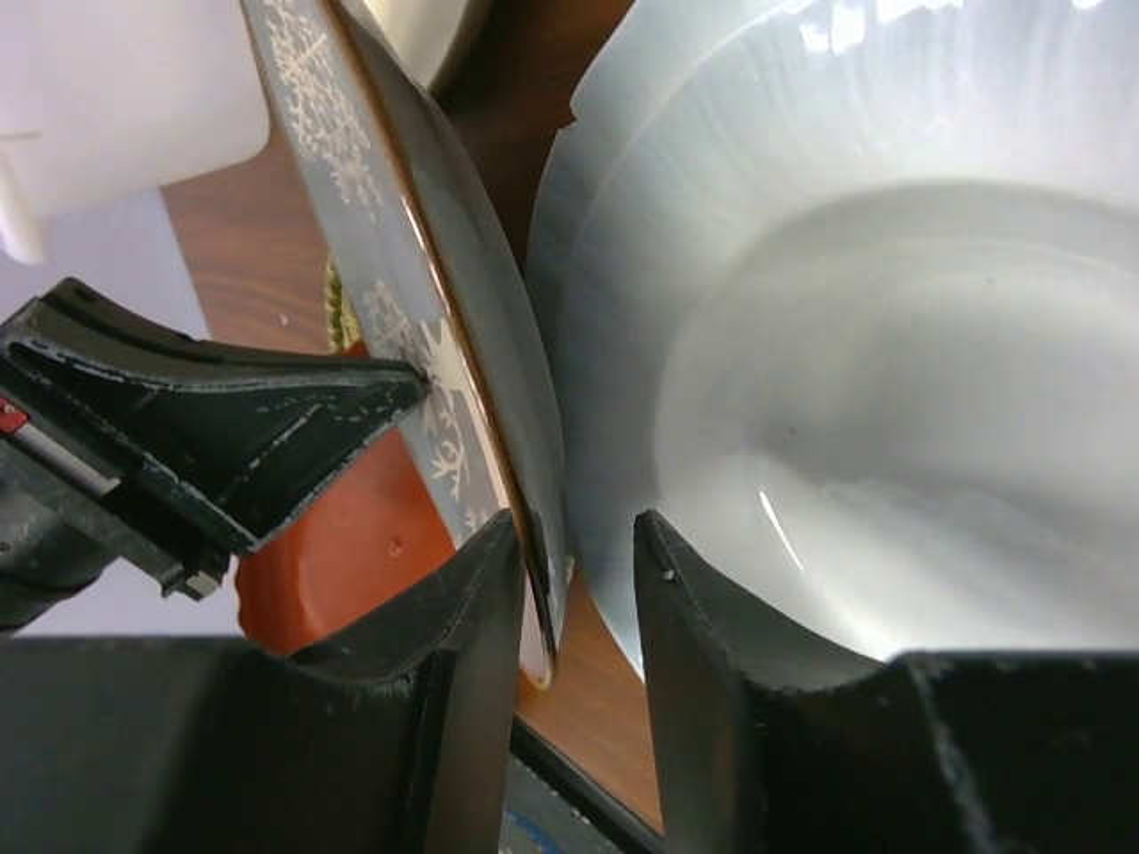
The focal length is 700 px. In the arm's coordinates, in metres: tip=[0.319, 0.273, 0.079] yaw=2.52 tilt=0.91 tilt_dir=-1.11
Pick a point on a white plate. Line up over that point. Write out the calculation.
White plate: pixel (848, 347)
Spot straight below the gripper: (673, 473)
Gap right in the image ≈ 0.030 m
Gap up in the image ≈ 0.037 m
Image right, in the arm's axes = (cos(yaw), sin(yaw)) = (cos(2.52), sin(2.52)) = (-0.813, 0.582)
Image up, in the arm's axes = (-sin(yaw), cos(yaw)) = (-0.582, -0.813)
Move = gap right · image right + gap up · image up = 0.030 · (-0.813, 0.582) + 0.037 · (-0.582, -0.813) = (-0.046, -0.013) m
Goal = tip + move = (0.319, 0.273) + (-0.046, -0.013) = (0.273, 0.260) m
Length of the move = √((-0.046)² + (-0.013)²) = 0.048 m
Lined up before moving (within 0.02 m)? 0.048 ≥ 0.02, so no
